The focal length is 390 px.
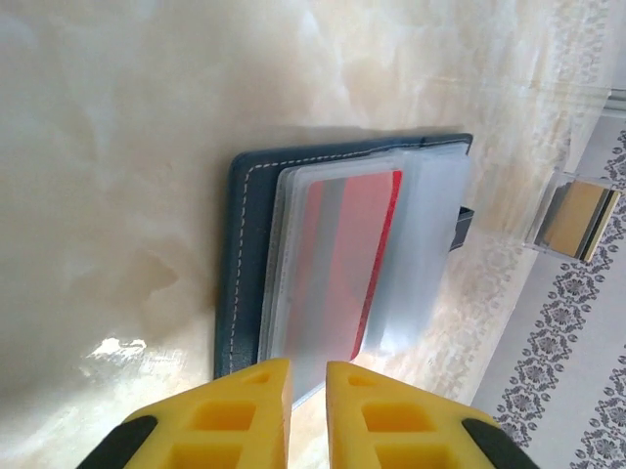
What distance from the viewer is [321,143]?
4.73 inches

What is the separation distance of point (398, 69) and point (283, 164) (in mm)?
70

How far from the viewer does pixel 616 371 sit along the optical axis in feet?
2.139

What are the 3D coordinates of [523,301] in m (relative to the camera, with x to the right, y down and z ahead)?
(0.424, 0.124, 0.745)

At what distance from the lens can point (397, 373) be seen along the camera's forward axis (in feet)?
0.889

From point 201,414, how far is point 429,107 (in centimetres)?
15.1

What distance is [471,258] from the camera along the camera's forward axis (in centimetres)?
31.7

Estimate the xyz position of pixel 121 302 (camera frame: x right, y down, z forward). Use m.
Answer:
(-0.042, 0.015, 0.086)

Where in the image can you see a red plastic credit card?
[347, 254]

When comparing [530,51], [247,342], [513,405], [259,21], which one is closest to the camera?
[259,21]

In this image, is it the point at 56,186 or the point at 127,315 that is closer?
the point at 56,186

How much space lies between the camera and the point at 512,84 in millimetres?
243

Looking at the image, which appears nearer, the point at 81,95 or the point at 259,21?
the point at 81,95

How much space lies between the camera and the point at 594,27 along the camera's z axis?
374 millimetres

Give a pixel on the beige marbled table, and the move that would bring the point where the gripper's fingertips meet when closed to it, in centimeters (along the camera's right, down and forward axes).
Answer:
[118, 147], offset (-3.7, -5.2, -1.9)

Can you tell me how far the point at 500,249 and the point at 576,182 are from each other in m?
0.167

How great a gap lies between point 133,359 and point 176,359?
0.013m

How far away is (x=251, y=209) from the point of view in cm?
9.8

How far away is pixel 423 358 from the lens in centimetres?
31.0
